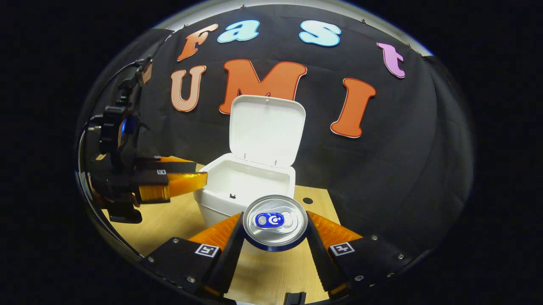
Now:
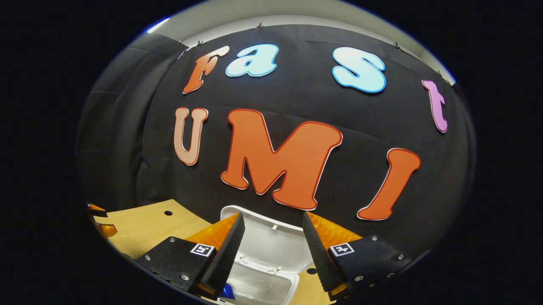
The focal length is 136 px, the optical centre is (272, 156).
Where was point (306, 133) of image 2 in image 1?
[282, 68]
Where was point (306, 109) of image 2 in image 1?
[280, 56]
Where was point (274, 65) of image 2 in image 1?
[256, 33]
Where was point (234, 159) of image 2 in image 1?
[230, 92]
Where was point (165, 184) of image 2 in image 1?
[163, 141]
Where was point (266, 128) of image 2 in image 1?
[253, 68]
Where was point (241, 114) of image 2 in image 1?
[234, 62]
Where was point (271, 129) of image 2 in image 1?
[257, 69]
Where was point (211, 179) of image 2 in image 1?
[210, 117]
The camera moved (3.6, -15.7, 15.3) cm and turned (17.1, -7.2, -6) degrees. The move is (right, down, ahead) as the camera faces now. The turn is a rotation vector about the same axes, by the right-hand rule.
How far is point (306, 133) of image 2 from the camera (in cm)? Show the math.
Same point in image 1: (282, 68)
Lens distortion: too large to triangulate
Depth by eye ≈ 32.7 cm
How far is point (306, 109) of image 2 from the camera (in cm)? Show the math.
Same point in image 1: (280, 56)
Lens distortion: too large to triangulate
Depth by eye ≈ 32.9 cm
